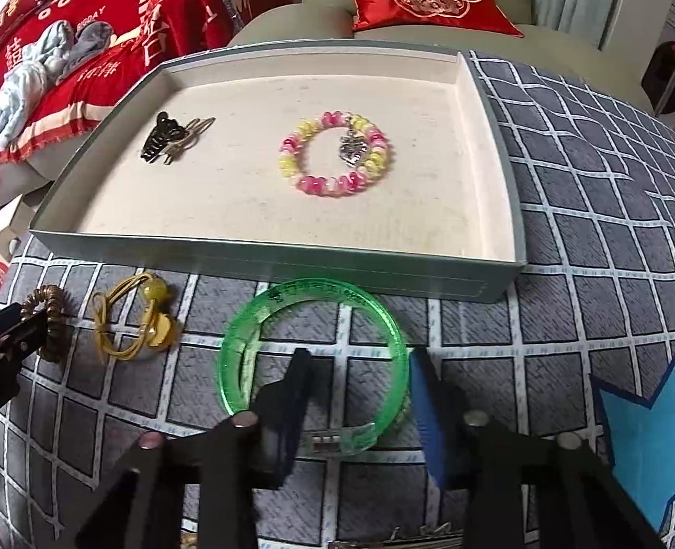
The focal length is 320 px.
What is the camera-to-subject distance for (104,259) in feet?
0.52

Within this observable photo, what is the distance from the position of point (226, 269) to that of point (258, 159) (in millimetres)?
83

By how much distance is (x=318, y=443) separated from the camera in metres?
0.10

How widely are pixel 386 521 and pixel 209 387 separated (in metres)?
0.09

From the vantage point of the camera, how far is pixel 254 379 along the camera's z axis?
0.13 m

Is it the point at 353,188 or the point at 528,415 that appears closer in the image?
the point at 528,415

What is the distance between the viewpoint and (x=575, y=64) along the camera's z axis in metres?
0.46

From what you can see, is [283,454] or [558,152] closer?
[283,454]

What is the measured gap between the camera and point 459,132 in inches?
7.72

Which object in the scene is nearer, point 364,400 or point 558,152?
point 364,400

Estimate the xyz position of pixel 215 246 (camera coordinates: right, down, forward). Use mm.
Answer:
(-49, -11, 123)

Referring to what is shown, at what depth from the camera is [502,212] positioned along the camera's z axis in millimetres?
133

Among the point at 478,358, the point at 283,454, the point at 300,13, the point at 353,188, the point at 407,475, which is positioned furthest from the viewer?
the point at 300,13

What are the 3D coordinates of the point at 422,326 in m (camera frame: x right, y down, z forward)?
(0.036, 0.022, 0.134)

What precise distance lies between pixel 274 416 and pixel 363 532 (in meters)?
0.07

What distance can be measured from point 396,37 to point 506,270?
0.64 m

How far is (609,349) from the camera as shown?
0.12 metres

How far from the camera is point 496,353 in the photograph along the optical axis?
0.409 feet

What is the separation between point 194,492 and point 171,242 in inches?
4.22

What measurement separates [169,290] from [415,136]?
0.17m

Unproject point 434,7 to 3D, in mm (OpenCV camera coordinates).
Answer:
(211, -624, 532)

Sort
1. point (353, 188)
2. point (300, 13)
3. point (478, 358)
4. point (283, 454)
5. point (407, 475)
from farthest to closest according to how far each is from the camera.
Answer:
point (300, 13) > point (353, 188) > point (478, 358) > point (407, 475) > point (283, 454)

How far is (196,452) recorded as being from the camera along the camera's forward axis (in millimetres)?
68
